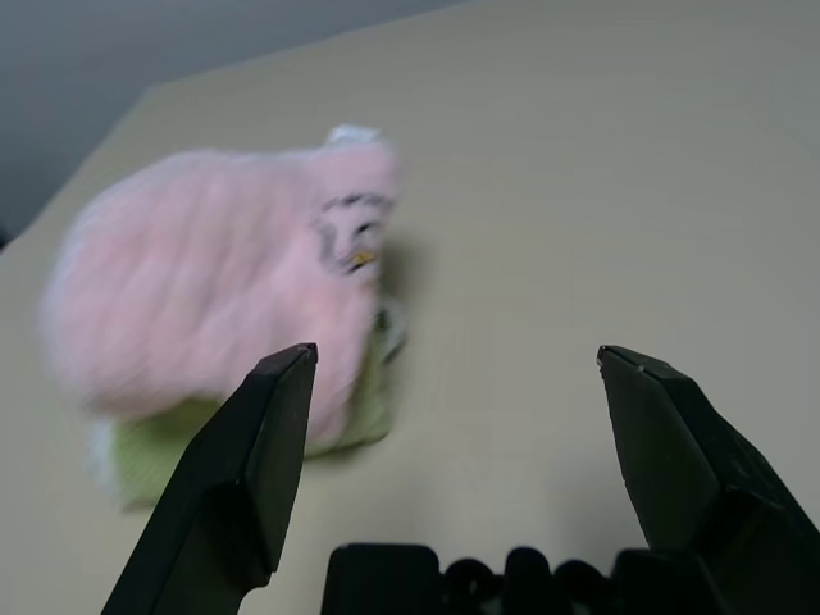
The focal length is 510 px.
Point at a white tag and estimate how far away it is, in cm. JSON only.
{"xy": [346, 133], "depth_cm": 26.1}
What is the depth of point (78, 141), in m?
1.150
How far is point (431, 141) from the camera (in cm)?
45.0
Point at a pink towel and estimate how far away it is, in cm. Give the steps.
Pixel: (218, 259)
Edges: (61, 254), (377, 296)
Apparent span = √((377 − 61)² + (296 − 254)²) = 319 px
Real span ≈ 11.1 cm
Distance = focal length × real span ÷ apparent span = 510 × 11.1 ÷ 319 = 17.7 cm
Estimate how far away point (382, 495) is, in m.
0.195
